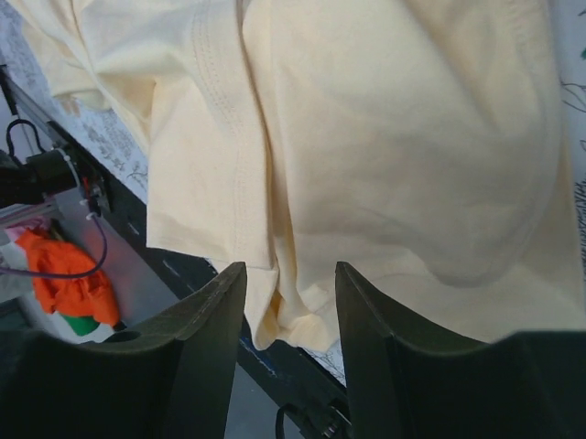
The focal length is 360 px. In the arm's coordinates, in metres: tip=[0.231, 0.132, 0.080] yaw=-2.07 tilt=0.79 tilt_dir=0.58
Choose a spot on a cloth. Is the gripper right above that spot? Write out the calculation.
Cloth: at (381, 136)
Going straight down, the gripper lands at: (332, 240)
Error right in the picture ≈ 0.020 m
Error up in the picture ≈ 0.053 m
Picture right, in the arm's axes = (cos(yaw), sin(yaw)) = (cos(-2.07), sin(-2.07)) = (-0.479, -0.878)
Picture up, in the arm's axes = (-sin(yaw), cos(yaw)) = (0.878, -0.479)
Move = error right · picture right + error up · picture up = 0.020 · (-0.479, -0.878) + 0.053 · (0.878, -0.479) = (0.037, -0.043) m
New position = tip + move = (0.231, 0.132) + (0.037, -0.043) = (0.268, 0.089) m
Distance to move = √(0.037² + (-0.043)²) = 0.057 m
Lined up (within 0.02 m)? 0.057 ≥ 0.02, so no
